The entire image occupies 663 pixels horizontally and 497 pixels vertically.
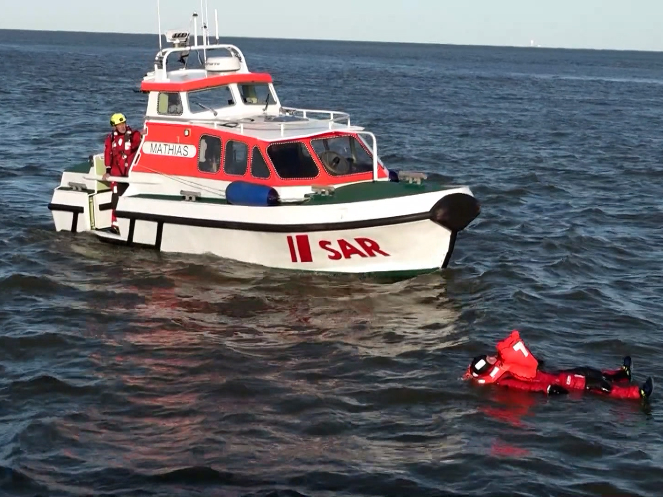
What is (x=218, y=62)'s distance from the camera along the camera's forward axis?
16462 mm

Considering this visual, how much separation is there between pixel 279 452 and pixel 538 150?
72.2 ft

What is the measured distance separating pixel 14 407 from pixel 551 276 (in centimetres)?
842

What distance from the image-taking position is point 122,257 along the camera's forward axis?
51.5 feet

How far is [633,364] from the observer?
1176 cm

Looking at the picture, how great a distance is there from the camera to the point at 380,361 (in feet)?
38.6

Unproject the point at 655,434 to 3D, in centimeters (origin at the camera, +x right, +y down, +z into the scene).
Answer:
(310, 178, 984)

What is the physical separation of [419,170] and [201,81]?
406 inches

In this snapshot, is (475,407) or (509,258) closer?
(475,407)

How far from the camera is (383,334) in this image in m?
12.7

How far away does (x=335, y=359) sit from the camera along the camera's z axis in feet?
38.9

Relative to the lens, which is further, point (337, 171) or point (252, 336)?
point (337, 171)

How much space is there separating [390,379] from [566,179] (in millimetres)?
14608

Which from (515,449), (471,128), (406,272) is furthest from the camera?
(471,128)

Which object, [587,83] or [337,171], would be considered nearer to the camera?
[337,171]

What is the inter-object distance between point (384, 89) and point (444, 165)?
2962 cm

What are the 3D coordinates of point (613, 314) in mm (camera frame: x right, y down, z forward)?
(3716, 863, 13560)

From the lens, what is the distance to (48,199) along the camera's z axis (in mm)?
20277

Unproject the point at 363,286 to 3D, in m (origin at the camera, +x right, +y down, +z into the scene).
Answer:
(0.45, 0.52, 14.19)

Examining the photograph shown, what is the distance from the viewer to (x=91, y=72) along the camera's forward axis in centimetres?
6398

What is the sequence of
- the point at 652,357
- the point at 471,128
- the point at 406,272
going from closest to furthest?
the point at 652,357 → the point at 406,272 → the point at 471,128

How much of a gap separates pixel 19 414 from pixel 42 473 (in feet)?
4.63

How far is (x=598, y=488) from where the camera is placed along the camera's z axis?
883 cm
